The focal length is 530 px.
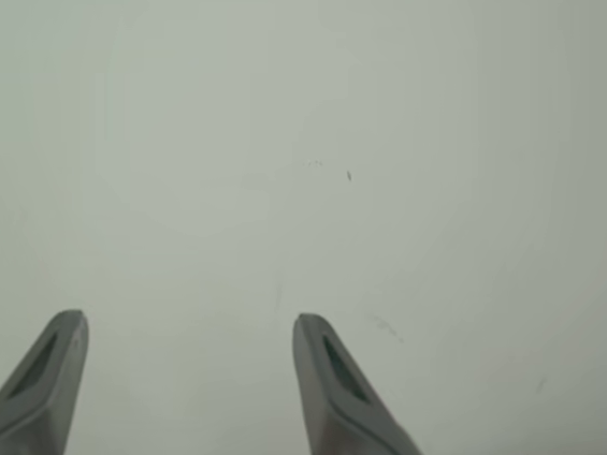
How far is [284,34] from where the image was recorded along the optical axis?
54.5 centimetres

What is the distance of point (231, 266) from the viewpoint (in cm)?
57.4

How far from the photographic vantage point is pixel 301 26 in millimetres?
544

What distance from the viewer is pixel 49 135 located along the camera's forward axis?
0.549 m

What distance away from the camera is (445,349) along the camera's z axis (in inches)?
23.34

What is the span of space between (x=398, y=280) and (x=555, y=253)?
0.505 feet

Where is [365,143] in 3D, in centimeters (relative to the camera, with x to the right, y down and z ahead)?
(5.7, -8.3, 56.1)

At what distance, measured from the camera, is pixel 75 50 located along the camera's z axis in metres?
0.539

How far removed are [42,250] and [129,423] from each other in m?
0.237

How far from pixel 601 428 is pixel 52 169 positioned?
26.22 inches

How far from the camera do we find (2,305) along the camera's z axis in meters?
0.572

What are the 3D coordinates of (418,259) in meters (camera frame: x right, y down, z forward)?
(0.114, 0.034, 0.578)

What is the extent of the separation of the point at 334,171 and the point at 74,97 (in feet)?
0.938

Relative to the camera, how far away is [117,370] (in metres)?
0.587

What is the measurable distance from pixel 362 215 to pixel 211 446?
0.326 meters

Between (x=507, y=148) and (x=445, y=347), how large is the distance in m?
0.210

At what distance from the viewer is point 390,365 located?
0.594 m

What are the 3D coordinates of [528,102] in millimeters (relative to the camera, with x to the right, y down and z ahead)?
(206, -116, 561)

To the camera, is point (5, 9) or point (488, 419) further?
point (488, 419)
